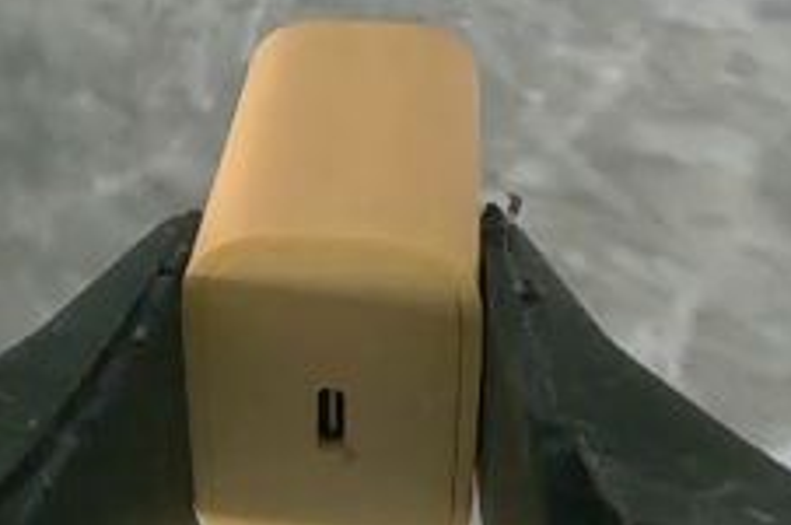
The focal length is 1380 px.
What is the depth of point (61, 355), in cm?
10.1
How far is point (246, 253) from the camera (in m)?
0.122
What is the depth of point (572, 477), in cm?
8.0
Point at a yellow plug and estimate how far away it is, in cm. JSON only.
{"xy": [334, 162], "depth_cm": 13.1}
